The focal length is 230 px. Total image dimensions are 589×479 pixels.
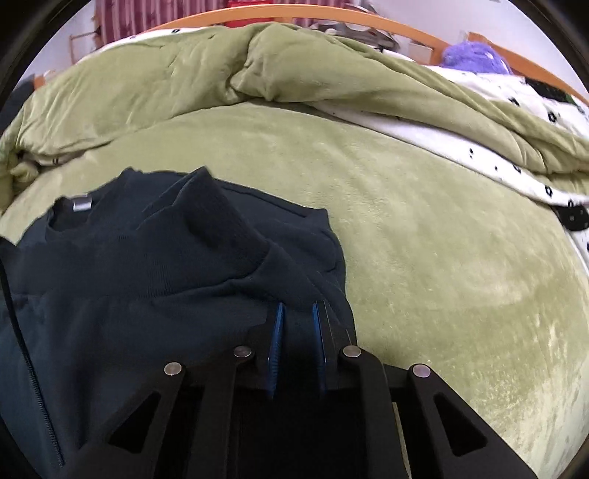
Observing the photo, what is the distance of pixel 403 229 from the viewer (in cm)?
17.3

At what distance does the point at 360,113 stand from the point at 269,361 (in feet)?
1.111

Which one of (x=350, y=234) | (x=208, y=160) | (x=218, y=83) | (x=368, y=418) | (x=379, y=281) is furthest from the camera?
(x=218, y=83)

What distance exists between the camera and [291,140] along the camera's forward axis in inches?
9.82

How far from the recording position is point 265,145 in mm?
243

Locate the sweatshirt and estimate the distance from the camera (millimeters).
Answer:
(147,280), 120 millimeters

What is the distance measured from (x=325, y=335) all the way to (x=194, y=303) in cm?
7.7

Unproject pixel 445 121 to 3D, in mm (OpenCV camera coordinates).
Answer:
(213, -189, 238)

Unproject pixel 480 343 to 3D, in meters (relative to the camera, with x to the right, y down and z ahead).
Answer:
(0.132, 0.067, 0.115)

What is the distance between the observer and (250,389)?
6.1cm

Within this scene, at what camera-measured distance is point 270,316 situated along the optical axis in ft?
0.323

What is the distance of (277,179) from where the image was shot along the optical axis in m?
0.206

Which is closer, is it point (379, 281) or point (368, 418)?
point (368, 418)

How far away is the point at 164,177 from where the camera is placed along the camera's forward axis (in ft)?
0.611

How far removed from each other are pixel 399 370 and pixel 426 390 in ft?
0.048

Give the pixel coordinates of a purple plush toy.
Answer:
[471,55]

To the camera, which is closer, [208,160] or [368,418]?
[368,418]

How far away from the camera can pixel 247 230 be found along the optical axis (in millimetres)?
129

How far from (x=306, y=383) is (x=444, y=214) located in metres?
0.195
